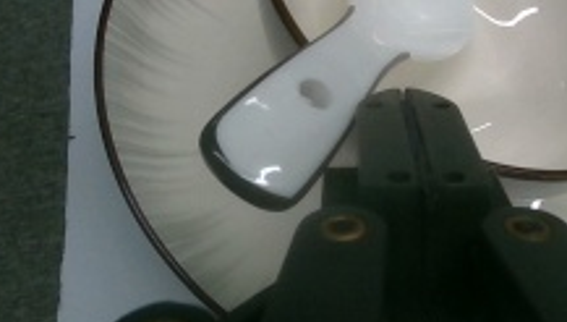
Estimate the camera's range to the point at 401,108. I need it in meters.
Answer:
Roughly 0.112 m
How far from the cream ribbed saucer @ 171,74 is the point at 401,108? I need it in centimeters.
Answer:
Roughly 8.2 cm
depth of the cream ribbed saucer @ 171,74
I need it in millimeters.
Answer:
Roughly 170 mm
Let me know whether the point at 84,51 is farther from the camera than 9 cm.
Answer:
Yes
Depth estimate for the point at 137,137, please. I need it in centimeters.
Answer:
Roughly 15.4 cm
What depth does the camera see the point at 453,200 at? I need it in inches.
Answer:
Roughly 3.1 in
